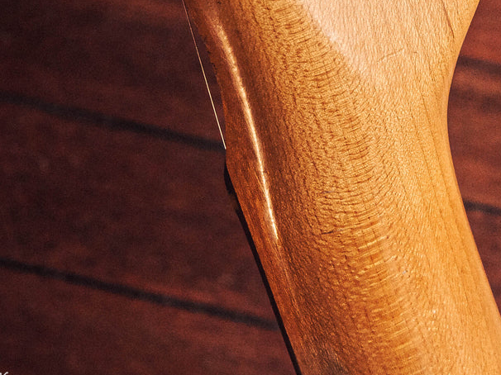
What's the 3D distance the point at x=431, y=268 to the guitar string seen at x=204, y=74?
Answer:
1.9 inches
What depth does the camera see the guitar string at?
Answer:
7.2 inches
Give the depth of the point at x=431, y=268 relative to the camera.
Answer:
7.3 inches
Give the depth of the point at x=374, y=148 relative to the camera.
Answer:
7.1 inches
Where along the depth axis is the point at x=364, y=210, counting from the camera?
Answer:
7.0 inches
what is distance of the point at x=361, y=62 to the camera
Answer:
6.9 inches
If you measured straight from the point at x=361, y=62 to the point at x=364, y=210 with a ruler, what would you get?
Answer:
0.9 inches
